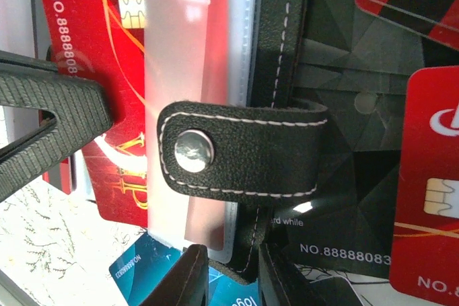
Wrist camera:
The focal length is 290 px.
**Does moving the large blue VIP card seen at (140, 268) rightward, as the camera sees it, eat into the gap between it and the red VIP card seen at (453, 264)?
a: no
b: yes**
b: yes

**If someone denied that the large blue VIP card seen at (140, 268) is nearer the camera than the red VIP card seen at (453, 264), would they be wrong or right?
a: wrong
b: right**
b: right

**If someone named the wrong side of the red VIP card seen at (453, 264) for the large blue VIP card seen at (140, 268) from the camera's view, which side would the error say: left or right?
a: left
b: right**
b: right

